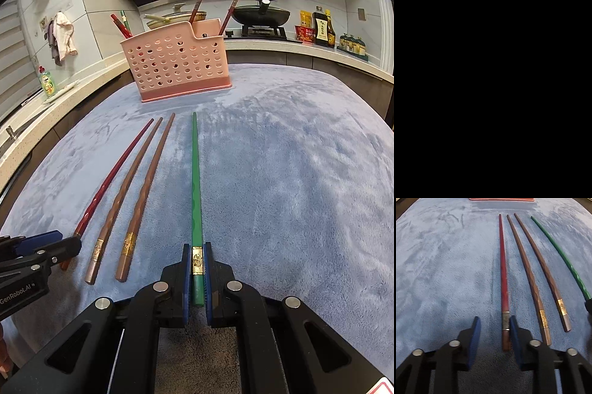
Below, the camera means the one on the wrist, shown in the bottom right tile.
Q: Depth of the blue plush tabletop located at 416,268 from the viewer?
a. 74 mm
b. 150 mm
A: b
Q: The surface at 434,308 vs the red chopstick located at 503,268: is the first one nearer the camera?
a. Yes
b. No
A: a
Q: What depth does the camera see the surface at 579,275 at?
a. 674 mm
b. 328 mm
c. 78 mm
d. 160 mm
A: d
